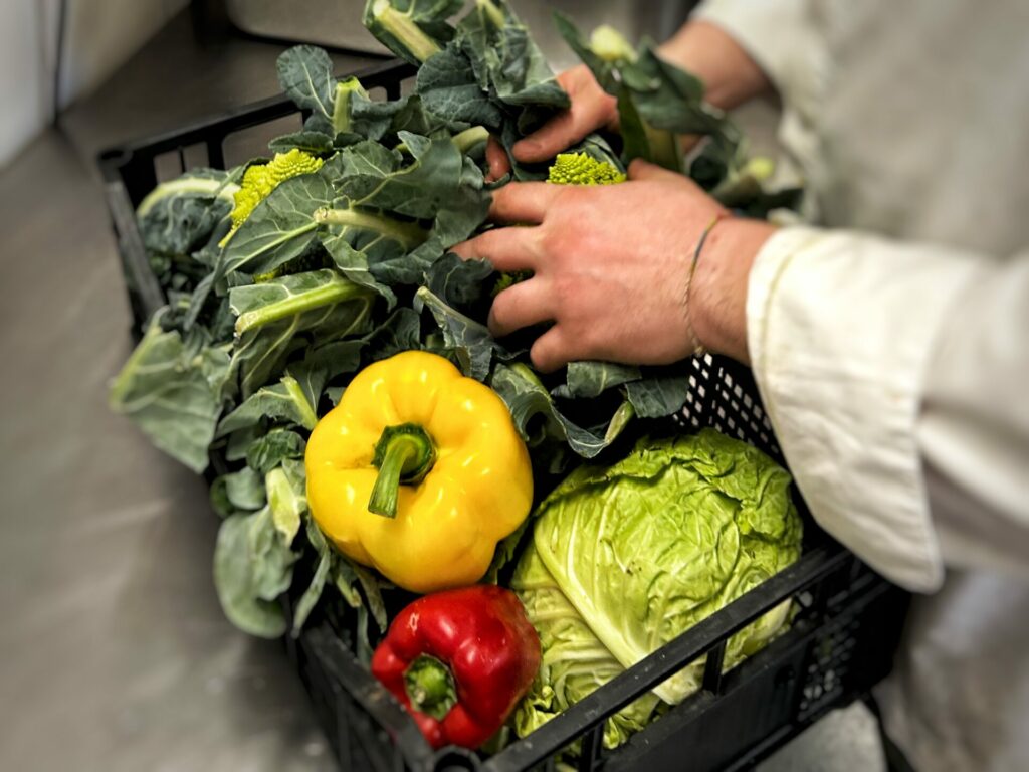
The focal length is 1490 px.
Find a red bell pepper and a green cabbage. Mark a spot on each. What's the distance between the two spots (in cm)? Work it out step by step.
Red bell pepper: pixel (460, 662), depth ~ 65.6 cm
Green cabbage: pixel (651, 568), depth ~ 68.9 cm
Difference across the image ~ 9.5 cm
Depth difference = 68.9 - 65.6 = 3.3 cm
Total distance = sqrt(difference across the image**2 + depth difference**2) = sqrt(9.5**2 + 3.3**2) = 10.1 cm
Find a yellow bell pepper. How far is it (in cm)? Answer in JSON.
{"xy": [418, 472], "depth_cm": 68.2}
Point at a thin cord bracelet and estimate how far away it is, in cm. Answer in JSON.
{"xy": [689, 284], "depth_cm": 65.8}
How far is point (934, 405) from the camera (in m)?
0.573
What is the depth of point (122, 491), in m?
0.852
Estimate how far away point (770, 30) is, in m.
0.852
